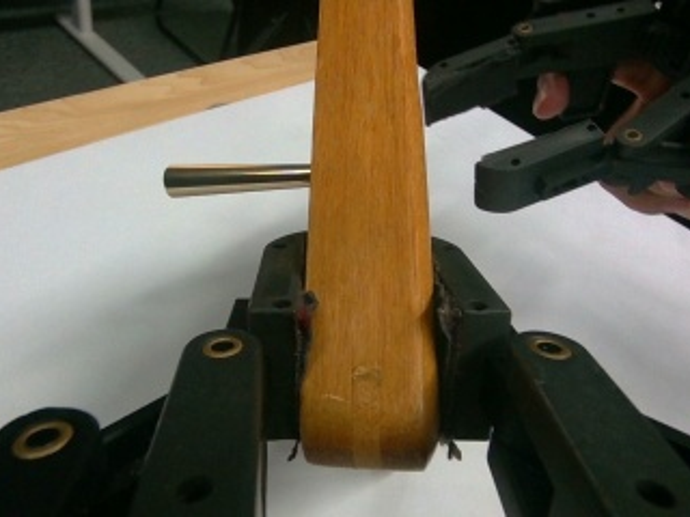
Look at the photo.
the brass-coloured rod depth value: 5.2in
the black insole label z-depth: not found
